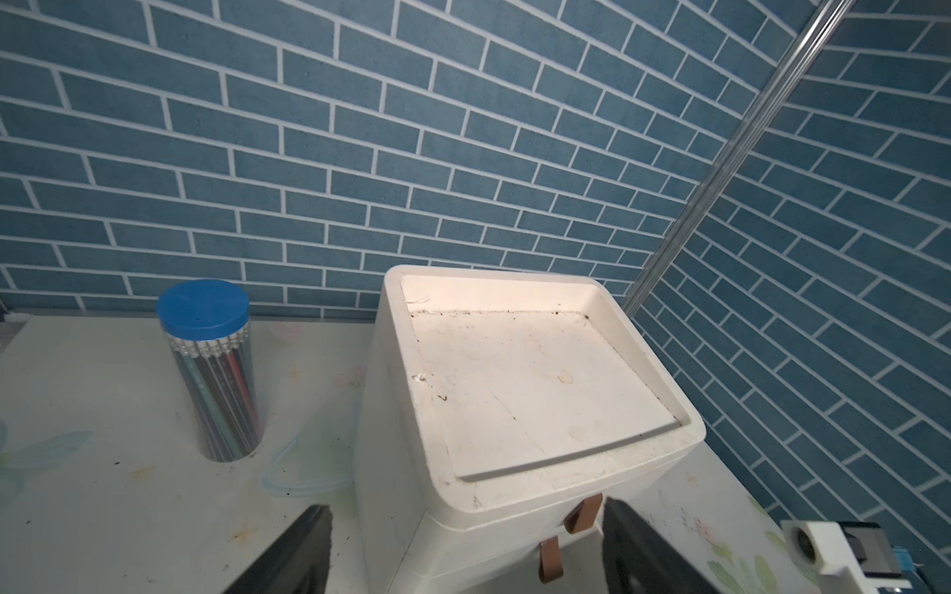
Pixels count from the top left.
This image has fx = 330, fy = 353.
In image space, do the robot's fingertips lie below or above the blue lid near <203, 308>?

The robot's fingertips appear below the blue lid near <203, 308> in the image.

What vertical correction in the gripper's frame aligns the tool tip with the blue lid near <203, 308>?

Shift 4 centimetres down.

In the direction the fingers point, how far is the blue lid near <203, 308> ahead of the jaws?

21 centimetres from the fingertips.

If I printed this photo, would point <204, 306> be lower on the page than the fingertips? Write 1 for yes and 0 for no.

0.

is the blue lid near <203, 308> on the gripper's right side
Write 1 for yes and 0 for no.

0

